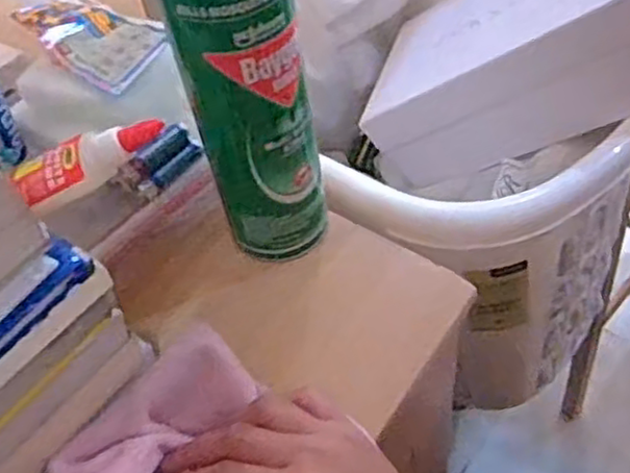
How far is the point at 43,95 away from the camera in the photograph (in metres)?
0.468

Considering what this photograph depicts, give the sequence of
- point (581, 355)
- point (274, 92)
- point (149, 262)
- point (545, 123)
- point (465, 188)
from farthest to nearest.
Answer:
point (581, 355) → point (465, 188) → point (545, 123) → point (149, 262) → point (274, 92)

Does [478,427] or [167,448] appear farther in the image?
[478,427]

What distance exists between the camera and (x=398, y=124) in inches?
27.17

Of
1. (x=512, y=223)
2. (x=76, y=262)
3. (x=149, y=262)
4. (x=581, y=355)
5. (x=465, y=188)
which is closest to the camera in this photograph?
(x=76, y=262)

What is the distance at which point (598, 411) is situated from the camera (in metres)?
1.358

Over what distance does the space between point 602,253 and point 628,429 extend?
71.8 cm

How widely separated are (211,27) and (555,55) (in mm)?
350

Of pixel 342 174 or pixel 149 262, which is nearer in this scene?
pixel 149 262

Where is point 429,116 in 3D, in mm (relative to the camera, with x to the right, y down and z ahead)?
(107, -112, 665)

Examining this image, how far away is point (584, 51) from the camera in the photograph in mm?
568

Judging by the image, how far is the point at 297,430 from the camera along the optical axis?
0.364 meters

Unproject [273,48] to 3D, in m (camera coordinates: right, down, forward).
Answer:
(-0.020, -0.093, 0.358)

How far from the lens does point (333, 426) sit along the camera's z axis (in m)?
0.365

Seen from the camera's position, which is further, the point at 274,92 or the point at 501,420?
the point at 501,420

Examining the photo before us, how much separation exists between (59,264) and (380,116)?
0.418 metres

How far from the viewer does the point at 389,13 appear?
76.1cm

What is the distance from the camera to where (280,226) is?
45.0cm

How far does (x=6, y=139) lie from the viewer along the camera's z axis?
46.1cm

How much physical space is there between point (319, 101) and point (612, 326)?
0.961 meters

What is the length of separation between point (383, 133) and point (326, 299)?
0.291 m

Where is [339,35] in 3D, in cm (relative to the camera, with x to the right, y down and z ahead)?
(2.7, -21.2, 76.0)

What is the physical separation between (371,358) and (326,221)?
0.101 m
